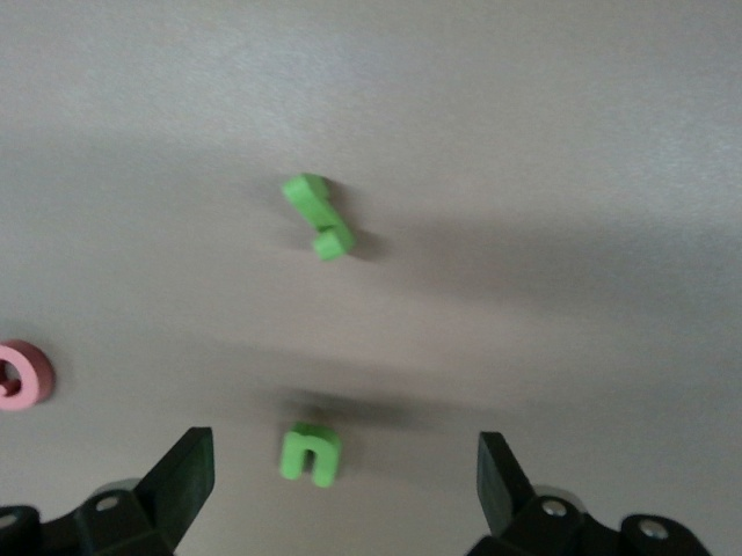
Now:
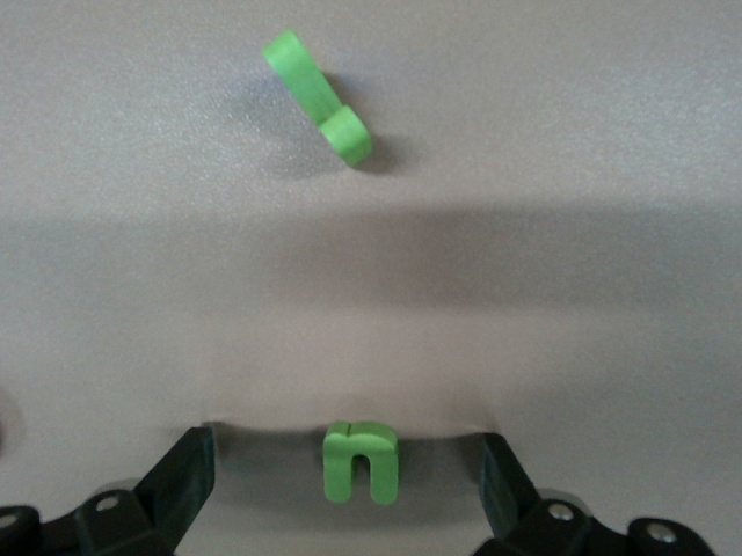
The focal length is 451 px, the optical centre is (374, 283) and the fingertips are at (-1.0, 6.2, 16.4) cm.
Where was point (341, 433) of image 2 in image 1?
[298, 432]
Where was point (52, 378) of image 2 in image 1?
[96, 351]
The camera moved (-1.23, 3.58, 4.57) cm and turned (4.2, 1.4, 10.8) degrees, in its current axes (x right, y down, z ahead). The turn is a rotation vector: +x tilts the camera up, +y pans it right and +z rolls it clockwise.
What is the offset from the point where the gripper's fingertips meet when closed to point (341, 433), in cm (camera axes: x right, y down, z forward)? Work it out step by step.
In image 1: (298, 432)
Lens distortion: small
With the camera's turn undone = (298, 432) rotated by (-4.2, -1.4, -10.8) degrees = (318, 483)
Shift in y = 483 - 433 = 50 px
Pixels from centre = 483 - 283 = 200 px
Depth = (focal length × move down - pixels from centre × move ahead) / shift = (451 × 3.58 - 200 × 4.57) / 50 = (1614.58 - 914) / 50 = 700.58 / 50 = 14.0 cm
Right of the camera = (x - centre x) × depth / focal length = (341 - 374) × 14.0 / 451 = -1.0 cm
Down from the camera = (y - centre y) × depth / focal length = (433 - 283) × 14.0 / 451 = 4.7 cm
From the fingertips = (right, down, depth) - fingertips = (-1.0, 4.7, 14.0) - (-1.0, 6.2, 16.4) = (0.0, -1.5, -2.4) cm
Would closing now pinch that exact spot? maybe
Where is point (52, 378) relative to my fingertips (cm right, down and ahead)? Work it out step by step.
In image 1: (96, 351)
Lens distortion: small
With the camera's turn undone = (96, 351) rotated by (-4.2, -1.4, -10.8) degrees = (97, 440)
Shift in y = 440 - 378 = 62 px
Pixels from centre = 440 - 283 = 157 px
Depth = (focal length × move down - pixels from centre × move ahead) / shift = (451 × 3.58 - 157 × 4.57) / 62 = (1614.58 - 717.49) / 62 = 897.09 / 62 = 14.5 cm
Right of the camera = (x - centre x) × depth / focal length = (52 - 374) × 14.5 / 451 = -10.4 cm
Down from the camera = (y - centre y) × depth / focal length = (378 - 283) × 14.5 / 451 = 3.1 cm
From the fingertips = (right, down, depth) - fingertips = (-10.4, 3.1, 14.5) - (-1.0, 6.2, 16.4) = (-9.4, -3.1, -1.9) cm
Would closing now pinch that exact spot? no
